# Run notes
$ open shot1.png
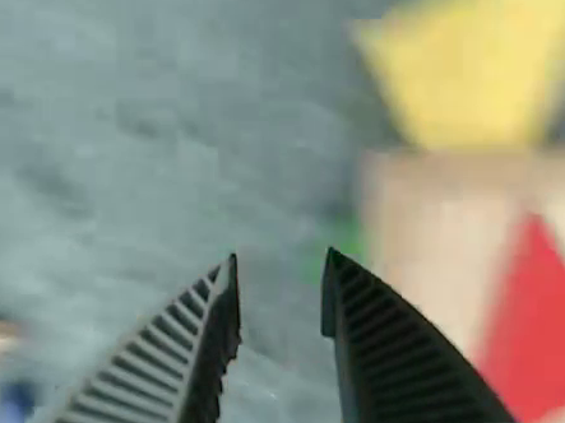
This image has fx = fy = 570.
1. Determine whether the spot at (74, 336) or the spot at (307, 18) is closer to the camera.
the spot at (307, 18)
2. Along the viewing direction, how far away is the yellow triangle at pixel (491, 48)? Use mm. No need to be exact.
157 mm
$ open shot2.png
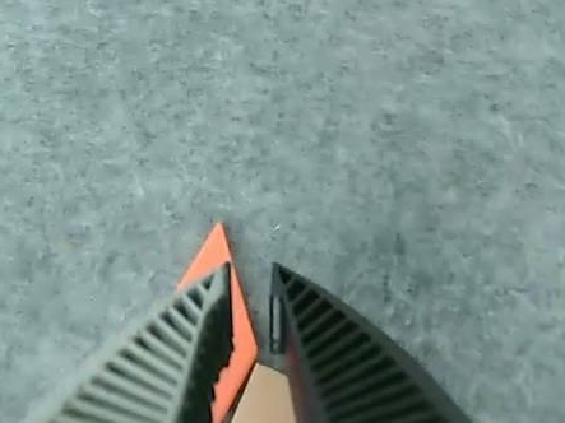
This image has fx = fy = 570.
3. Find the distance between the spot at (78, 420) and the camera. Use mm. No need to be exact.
84 mm
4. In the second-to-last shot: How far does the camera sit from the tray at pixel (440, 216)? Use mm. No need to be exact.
173 mm
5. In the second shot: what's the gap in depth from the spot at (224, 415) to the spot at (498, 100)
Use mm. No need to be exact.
68 mm
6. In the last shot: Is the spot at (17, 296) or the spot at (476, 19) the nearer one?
the spot at (17, 296)
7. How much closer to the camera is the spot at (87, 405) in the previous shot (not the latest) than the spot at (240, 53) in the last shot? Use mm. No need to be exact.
155 mm
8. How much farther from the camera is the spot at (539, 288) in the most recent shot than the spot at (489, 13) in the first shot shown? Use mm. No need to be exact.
62 mm
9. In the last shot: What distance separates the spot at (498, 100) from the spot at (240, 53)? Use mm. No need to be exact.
113 mm
